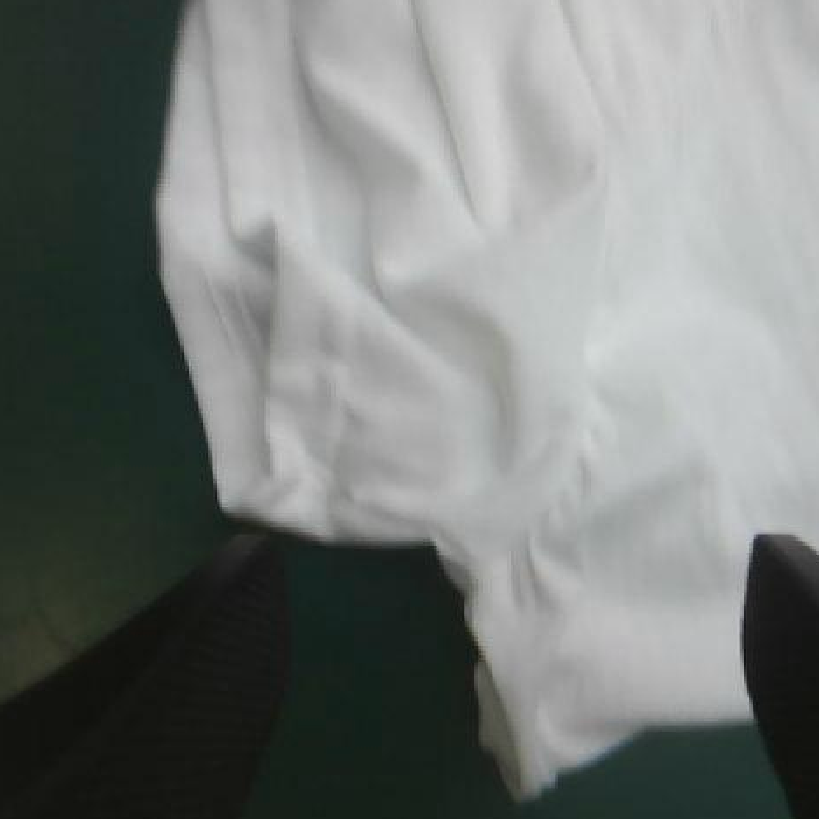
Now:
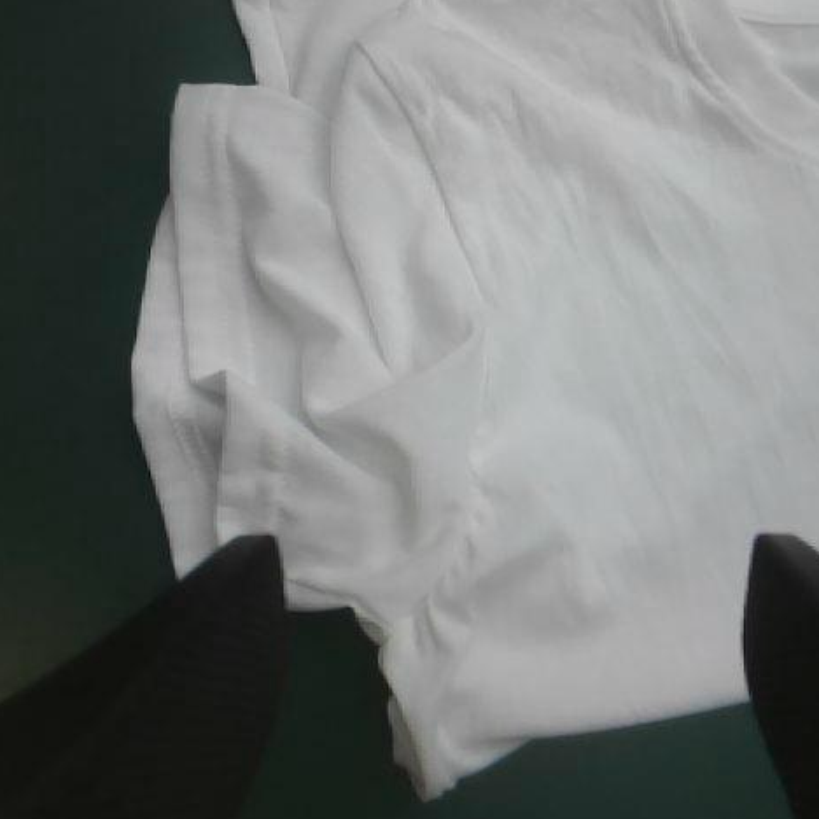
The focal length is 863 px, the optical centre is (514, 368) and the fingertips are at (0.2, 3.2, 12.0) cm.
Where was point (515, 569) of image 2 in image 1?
[639, 504]
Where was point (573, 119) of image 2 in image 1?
out of view
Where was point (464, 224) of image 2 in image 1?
[584, 22]
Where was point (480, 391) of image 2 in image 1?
[601, 260]
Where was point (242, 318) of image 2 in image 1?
[295, 151]
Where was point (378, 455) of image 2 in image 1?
[469, 343]
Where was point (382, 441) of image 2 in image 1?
[474, 324]
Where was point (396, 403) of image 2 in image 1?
[493, 273]
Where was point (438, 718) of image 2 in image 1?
[538, 693]
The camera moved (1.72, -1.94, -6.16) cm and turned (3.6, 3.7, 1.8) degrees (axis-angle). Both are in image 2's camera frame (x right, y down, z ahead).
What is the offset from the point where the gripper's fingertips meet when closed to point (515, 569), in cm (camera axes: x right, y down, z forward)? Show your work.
Same point in image 1: (639, 504)
Lens distortion: small
Corrected for the turn = (639, 504) rotated by (-3.6, -3.7, -1.8) degrees = (589, 556)
Disparity in x = 589 - 515 = 74 px
Pixels from centre = 589 - 514 = 75 px
Depth = (focal length * move right - pixels from centre * move ahead) / disparity = (863 * 1.72 - 75 * (-6.16)) / 74 = (1484.36 - (-462)) / 74 = 1946.36 / 74 = 26.3 cm
Right of the camera = (x - centre x) * depth / focal length = (515 - 514) * 26.3 / 863 = 0.0 cm
Down from the camera = (y - centre y) * depth / focal length = (569 - 368) * 26.3 / 863 = 6.1 cm
From the fingertips = (right, down, depth) - fingertips = (0.0, 6.1, 26.3) - (0.2, 3.2, 12.0) = (-0.2, 2.9, 14.3) cm
Would the fingertips close on that exact spot? no
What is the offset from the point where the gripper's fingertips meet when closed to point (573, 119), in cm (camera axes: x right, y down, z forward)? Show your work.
Same point in image 1: out of view, so can't triangulate
Estimated depth: about 30.2 cm
Right of the camera = (x - centre x) * depth / focal length = (573 - 514) * 30.2 / 863 = 2.1 cm
Down from the camera = (y - centre y) * depth / focal length = (119 - 368) * 30.2 / 863 = -8.7 cm
From the fingertips = (right, down, depth) - fingertips = (2.1, -8.7, 30.2) - (0.2, 3.2, 12.0) = (1.9, -11.9, 18.2) cm
Would the fingertips close on that exact spot? no
